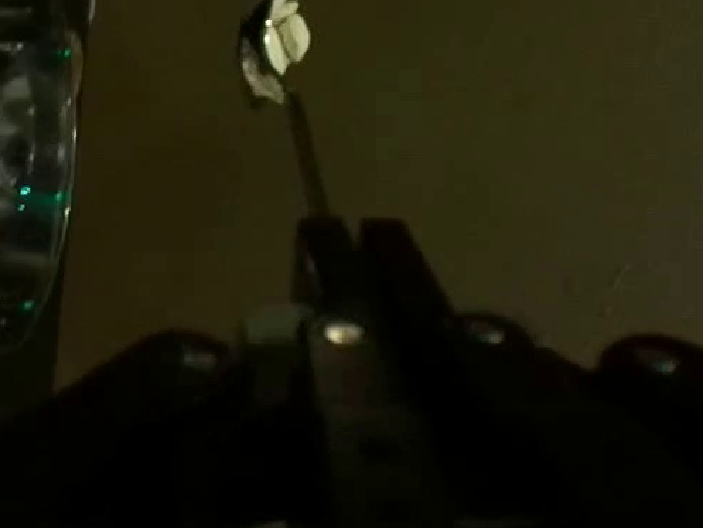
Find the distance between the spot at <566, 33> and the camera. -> about 691 mm
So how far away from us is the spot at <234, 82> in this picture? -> about 670 mm
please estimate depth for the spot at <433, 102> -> about 686 mm
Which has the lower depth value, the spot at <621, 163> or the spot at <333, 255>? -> the spot at <333, 255>
